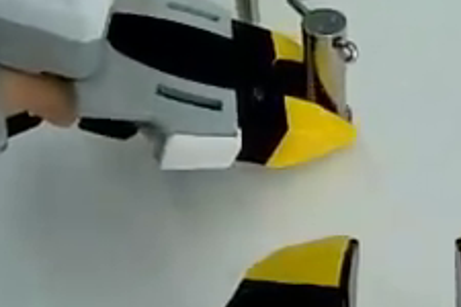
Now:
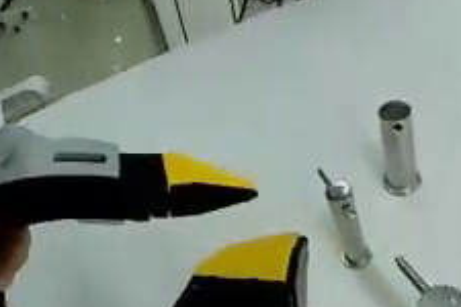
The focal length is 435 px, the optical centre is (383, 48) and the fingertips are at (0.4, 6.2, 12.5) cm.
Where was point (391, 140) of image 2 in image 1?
out of view
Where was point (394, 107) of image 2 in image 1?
out of view
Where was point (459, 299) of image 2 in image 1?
[340, 19]
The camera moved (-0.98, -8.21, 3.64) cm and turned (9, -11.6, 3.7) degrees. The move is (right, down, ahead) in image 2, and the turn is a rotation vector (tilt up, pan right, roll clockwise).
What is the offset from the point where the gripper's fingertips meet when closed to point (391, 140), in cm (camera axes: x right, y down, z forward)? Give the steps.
Match in image 1: out of view, so can't triangulate
Depth by eye ≈ 25.4 cm
Right of the camera = (x − centre x) × depth / focal length = (391 − 383) × 25.4 / 435 = 0.5 cm
Down from the camera = (y − centre y) × depth / focal length = (140 − 48) × 25.4 / 435 = 5.4 cm
Offset = (right, down, depth) − fingertips = (0.5, 5.4, 25.4) − (0.4, 6.2, 12.5) = (0.1, -0.8, 12.9) cm
Between the fingers? no
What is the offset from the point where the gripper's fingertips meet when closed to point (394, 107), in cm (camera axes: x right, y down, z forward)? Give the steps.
Match in image 1: out of view, so can't triangulate
Depth by eye ≈ 25.5 cm
Right of the camera = (x − centre x) × depth / focal length = (394 − 383) × 25.5 / 435 = 0.6 cm
Down from the camera = (y − centre y) × depth / focal length = (107 − 48) × 25.5 / 435 = 3.5 cm
Offset = (right, down, depth) − fingertips = (0.6, 3.5, 25.5) − (0.4, 6.2, 12.5) = (0.2, -2.7, 13.0) cm
Between the fingers? no
